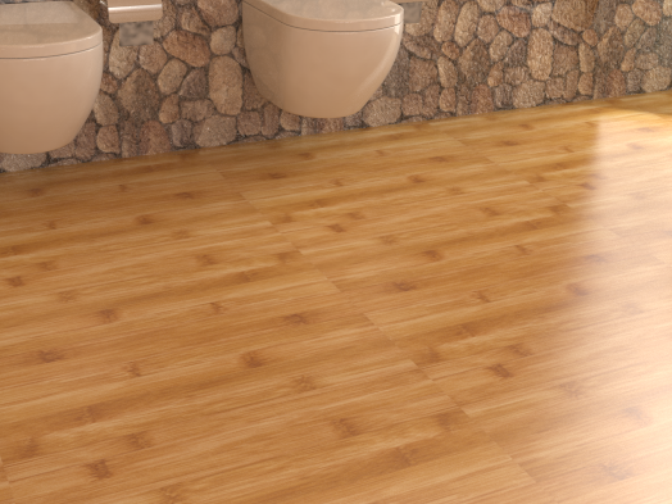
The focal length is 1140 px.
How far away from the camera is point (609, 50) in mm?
4165

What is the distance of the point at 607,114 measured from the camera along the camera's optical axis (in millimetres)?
4079

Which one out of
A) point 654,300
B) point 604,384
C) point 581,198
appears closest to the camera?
point 604,384

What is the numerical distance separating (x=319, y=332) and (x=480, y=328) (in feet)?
1.18

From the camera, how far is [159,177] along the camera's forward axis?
3420mm

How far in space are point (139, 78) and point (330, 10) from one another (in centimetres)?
65

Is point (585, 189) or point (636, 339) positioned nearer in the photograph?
point (636, 339)

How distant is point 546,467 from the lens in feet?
6.81

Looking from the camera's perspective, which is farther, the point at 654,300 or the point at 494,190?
the point at 494,190

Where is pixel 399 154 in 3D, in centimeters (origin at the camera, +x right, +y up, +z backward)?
(20, 31, -364)

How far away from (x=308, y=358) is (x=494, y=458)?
0.51 meters

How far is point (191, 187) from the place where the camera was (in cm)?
335

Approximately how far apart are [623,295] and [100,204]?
1.46m

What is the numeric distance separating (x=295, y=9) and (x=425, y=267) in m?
0.89

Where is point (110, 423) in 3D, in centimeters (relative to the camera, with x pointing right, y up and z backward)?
(-42, -32, -221)

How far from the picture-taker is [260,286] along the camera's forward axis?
9.02 ft

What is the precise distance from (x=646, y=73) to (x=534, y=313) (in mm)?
1988

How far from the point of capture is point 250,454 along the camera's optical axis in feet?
6.93

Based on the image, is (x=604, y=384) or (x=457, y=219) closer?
(x=604, y=384)

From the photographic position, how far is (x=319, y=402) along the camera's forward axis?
228 cm

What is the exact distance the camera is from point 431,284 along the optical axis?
9.08 ft

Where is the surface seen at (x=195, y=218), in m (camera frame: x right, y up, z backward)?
(-0.38, 0.09, -3.13)

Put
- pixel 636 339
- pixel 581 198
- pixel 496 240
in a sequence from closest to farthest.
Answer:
pixel 636 339
pixel 496 240
pixel 581 198
